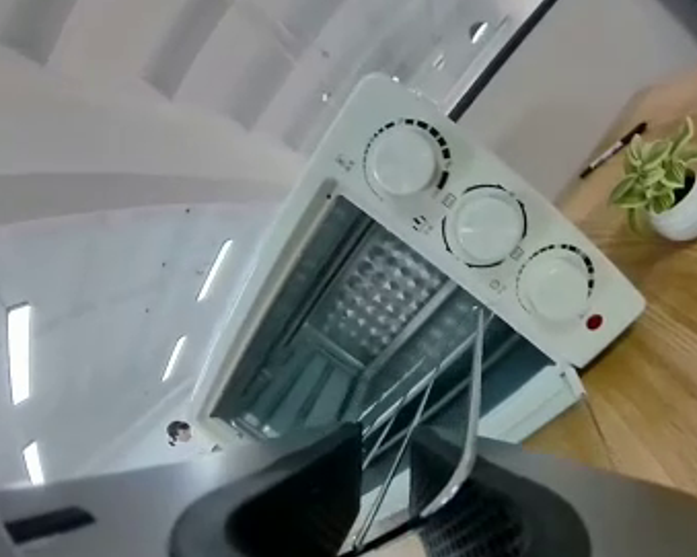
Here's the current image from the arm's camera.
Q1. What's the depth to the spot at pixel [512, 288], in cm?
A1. 18.7 centimetres

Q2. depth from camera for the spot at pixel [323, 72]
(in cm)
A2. 414.3 centimetres

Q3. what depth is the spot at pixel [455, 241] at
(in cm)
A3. 18.8 centimetres

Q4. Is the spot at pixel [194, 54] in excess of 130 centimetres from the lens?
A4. Yes

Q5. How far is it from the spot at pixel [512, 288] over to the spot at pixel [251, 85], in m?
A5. 4.303 metres

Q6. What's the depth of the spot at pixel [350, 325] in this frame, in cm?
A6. 53.4 centimetres

